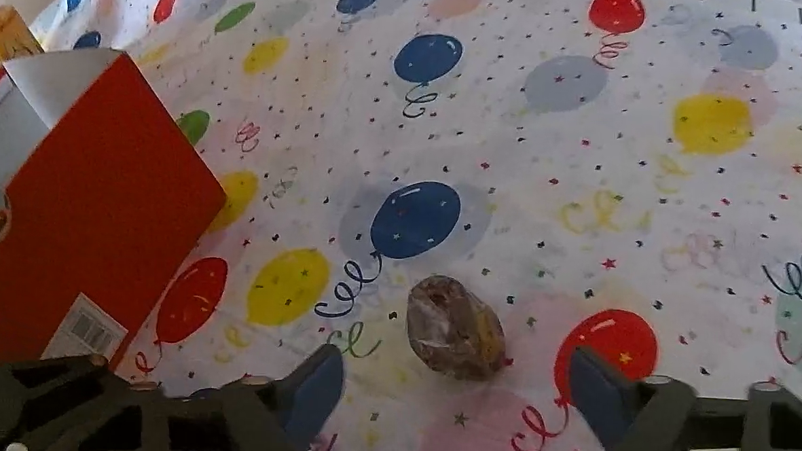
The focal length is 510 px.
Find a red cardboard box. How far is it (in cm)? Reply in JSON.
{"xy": [66, 140], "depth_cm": 16.8}
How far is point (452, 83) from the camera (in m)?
0.29
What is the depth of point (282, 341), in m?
0.20
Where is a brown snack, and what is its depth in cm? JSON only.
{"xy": [455, 333], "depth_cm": 16.2}
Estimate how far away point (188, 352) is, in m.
0.21
